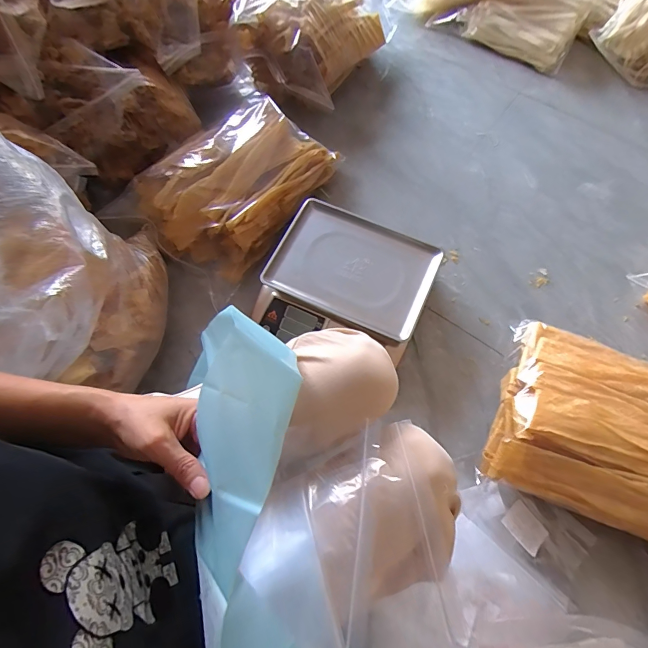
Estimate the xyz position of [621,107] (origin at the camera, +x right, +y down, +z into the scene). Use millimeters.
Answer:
(847, -617, 1063)

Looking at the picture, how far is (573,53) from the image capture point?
43.55 inches

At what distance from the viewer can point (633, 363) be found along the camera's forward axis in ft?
2.200

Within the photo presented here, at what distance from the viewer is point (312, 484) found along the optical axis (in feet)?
1.300

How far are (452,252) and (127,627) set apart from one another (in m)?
0.885

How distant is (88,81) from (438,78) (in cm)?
90.4

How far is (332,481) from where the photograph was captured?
1.286 ft

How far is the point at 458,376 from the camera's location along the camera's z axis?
2.694 feet

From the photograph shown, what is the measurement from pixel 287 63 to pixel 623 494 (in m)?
1.129

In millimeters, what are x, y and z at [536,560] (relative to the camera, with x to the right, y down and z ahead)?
(378, 421, 665)

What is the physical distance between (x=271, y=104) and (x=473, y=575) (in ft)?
3.417

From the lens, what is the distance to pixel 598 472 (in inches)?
23.61

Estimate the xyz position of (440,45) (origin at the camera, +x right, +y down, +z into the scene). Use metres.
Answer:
(0.352, -0.846, 1.134)

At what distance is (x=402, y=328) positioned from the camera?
736 millimetres

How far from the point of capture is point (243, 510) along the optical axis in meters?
0.258

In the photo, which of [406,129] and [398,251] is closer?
[398,251]

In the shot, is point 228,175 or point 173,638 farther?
point 228,175

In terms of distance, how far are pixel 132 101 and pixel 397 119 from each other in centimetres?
65.7

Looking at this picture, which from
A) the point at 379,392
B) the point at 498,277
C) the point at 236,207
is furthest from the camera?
the point at 498,277

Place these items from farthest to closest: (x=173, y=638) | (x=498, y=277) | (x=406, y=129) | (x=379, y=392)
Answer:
(x=406, y=129) > (x=498, y=277) > (x=379, y=392) > (x=173, y=638)

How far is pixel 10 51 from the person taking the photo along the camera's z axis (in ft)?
2.171

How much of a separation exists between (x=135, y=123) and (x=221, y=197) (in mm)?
266

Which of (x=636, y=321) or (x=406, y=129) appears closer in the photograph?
(x=636, y=321)
